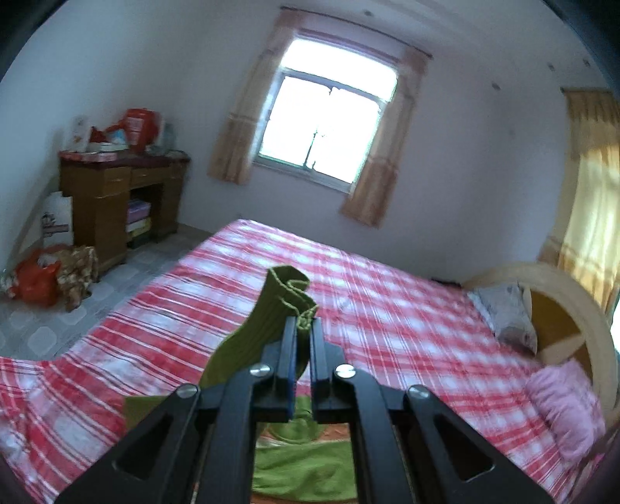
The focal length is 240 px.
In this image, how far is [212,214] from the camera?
82.69 inches

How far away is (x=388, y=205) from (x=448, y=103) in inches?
50.22

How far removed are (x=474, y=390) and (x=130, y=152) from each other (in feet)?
6.988

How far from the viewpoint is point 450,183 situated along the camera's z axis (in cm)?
186.0

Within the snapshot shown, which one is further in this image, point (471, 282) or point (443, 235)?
point (443, 235)

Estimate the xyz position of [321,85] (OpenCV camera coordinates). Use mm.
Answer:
(173, -1651, 1745)

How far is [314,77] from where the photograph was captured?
169.7 centimetres

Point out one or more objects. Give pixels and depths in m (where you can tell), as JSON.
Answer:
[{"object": "window", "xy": [329, 124]}, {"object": "rounded headboard", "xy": [561, 310]}, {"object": "wooden desk", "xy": [116, 193], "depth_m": 1.078}]

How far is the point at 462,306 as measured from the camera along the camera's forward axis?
1.078 metres

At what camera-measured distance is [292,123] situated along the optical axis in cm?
188.8

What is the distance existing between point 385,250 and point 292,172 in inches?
43.59

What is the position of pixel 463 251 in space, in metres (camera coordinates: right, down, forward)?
(1.623, -0.122, 2.002)

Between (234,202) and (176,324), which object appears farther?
(234,202)

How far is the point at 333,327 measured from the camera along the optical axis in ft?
1.976

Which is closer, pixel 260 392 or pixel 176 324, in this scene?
pixel 260 392

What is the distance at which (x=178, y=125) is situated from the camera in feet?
5.767

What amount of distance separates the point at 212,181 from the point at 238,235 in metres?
1.281

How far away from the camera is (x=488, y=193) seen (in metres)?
1.789
